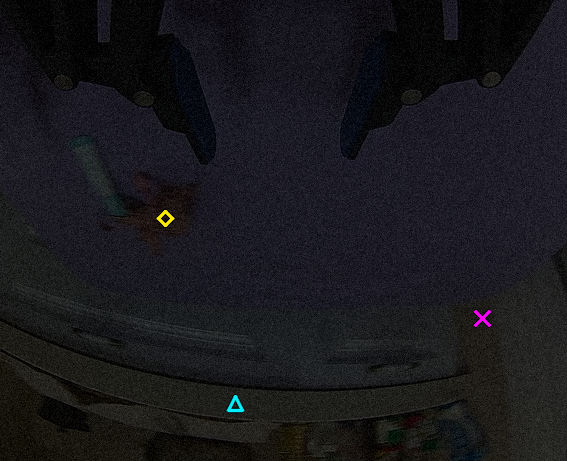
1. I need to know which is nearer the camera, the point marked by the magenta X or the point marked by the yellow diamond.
point marked by the yellow diamond
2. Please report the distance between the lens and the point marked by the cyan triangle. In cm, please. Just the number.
43.2
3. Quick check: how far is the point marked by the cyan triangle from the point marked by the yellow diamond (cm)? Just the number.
38.0
